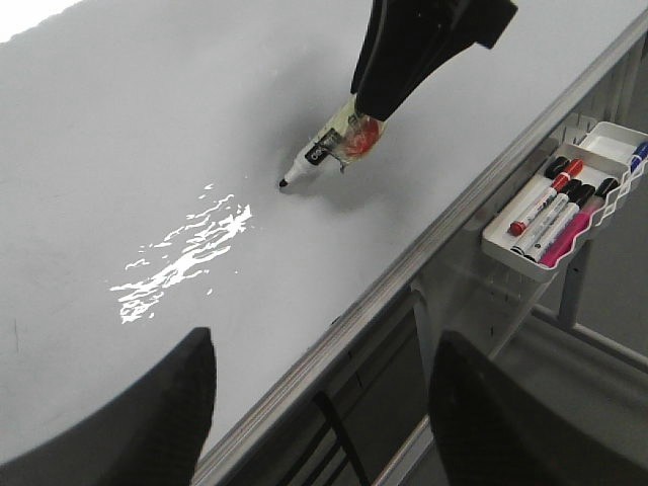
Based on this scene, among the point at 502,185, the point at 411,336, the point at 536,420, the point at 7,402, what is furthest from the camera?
the point at 411,336

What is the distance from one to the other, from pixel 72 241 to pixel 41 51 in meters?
0.11

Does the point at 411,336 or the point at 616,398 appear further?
the point at 616,398

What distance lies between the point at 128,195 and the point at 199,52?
0.10 meters

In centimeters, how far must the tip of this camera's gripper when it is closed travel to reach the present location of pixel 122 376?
21.1

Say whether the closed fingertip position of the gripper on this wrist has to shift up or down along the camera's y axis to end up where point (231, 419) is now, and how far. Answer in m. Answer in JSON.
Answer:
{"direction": "down", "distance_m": 0.088}

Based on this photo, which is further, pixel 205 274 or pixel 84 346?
pixel 205 274

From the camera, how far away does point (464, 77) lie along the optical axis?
42.5cm

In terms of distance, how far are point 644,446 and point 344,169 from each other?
1.04 metres

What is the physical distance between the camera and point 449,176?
1.340ft

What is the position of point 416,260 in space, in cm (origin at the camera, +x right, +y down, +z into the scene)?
(7.0, 2.9, 37.9)

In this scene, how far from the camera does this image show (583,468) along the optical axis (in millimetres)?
66

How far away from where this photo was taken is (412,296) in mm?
486

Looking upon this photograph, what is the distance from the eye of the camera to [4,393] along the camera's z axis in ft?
0.85

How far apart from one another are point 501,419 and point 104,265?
0.26 m

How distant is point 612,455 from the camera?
70 mm

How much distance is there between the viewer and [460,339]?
0.11 metres

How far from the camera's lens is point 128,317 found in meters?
0.29

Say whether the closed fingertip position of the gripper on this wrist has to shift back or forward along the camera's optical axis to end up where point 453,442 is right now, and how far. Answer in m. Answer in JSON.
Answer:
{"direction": "back", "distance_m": 0.019}

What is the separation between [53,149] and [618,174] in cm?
59.0

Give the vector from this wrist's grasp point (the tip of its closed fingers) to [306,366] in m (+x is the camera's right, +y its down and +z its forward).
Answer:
(-0.012, 0.062, 0.216)

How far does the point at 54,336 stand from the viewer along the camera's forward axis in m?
0.27

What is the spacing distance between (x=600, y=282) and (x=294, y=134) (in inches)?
46.71

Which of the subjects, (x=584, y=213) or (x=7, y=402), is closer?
(x=7, y=402)

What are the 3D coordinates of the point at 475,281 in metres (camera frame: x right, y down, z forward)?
(0.178, 0.070, 0.593)

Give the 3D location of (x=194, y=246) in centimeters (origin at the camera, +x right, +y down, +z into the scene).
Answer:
(-8.1, 1.5, 31.2)

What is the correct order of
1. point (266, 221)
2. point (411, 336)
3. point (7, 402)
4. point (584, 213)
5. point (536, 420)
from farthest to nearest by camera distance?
point (584, 213) > point (411, 336) > point (266, 221) > point (7, 402) > point (536, 420)
